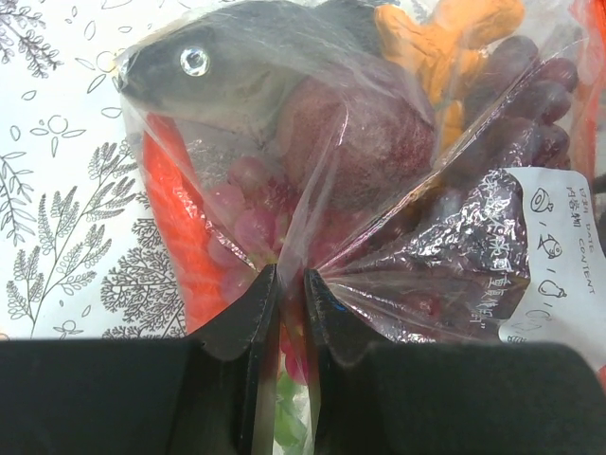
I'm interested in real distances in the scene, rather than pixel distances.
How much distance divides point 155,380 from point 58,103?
18.1cm

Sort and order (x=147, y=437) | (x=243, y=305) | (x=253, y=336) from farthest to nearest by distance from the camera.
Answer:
(x=243, y=305) > (x=253, y=336) > (x=147, y=437)

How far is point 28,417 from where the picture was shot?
0.097ft

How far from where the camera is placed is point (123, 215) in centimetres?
18.2

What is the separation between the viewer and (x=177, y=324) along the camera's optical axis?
0.648 ft

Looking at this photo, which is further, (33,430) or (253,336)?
(253,336)

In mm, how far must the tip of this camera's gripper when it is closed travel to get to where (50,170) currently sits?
124

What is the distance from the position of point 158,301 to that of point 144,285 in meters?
0.01

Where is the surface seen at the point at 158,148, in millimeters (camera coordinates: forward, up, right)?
(154, 34, -57)

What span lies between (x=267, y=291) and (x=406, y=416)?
0.08 meters

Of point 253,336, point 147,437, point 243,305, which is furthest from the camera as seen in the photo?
point 243,305

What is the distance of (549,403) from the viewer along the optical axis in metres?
0.03

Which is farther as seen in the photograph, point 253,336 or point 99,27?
point 99,27

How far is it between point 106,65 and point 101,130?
0.03m

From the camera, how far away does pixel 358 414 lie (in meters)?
0.05

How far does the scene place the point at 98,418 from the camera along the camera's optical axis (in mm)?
30

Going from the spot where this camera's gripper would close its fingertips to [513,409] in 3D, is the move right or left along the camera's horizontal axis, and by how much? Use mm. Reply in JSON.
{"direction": "right", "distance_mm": 19}

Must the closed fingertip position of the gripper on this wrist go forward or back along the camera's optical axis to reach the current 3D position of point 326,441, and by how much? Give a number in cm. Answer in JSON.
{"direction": "back", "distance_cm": 7.4}

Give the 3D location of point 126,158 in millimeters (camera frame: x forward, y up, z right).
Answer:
(179, 35, -82)

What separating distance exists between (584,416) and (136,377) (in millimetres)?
37

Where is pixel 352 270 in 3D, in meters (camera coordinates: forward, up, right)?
(0.140, -0.015, 0.021)

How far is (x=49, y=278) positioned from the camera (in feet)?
0.58

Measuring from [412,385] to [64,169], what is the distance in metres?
0.19

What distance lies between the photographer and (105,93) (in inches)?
6.79

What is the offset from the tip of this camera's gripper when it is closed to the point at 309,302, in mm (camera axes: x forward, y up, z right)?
(-42, -3, 5)

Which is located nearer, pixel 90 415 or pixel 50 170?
pixel 90 415

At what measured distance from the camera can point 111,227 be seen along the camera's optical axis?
18.2cm
